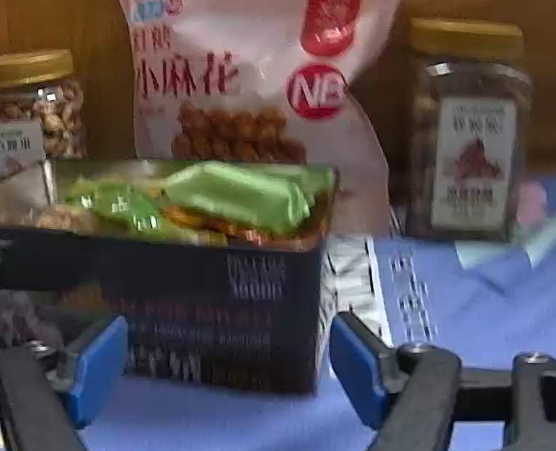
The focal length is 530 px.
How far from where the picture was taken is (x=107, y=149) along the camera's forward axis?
0.485 metres

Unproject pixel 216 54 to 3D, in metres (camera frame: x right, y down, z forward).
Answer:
(-0.044, -0.127, 0.383)

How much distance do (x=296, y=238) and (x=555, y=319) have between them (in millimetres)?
168

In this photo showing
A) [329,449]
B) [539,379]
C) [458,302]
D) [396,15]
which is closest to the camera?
[539,379]

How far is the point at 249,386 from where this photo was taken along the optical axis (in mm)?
243

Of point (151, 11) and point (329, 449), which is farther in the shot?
point (151, 11)

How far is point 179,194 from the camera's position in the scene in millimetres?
290

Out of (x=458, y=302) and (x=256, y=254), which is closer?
(x=256, y=254)

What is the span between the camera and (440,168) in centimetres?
38.0

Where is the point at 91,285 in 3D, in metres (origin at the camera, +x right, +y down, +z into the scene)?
(-0.085, 0.028, 0.238)

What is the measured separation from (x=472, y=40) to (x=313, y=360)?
254 millimetres

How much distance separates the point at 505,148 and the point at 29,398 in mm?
368

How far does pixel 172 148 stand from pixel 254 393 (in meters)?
0.233

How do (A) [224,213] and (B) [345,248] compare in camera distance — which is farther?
(B) [345,248]

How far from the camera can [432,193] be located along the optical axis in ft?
1.278

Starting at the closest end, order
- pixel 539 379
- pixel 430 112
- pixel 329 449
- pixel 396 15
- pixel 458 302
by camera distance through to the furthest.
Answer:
pixel 539 379, pixel 329 449, pixel 458 302, pixel 430 112, pixel 396 15

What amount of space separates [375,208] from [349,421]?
21.7cm

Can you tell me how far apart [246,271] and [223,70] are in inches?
8.32

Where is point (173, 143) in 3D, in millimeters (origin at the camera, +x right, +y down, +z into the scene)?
(-81, -64, 413)

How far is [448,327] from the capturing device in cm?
30.1

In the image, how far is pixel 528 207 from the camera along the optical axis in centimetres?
42.7

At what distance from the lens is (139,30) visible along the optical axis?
1.323 ft

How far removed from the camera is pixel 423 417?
0.244 ft
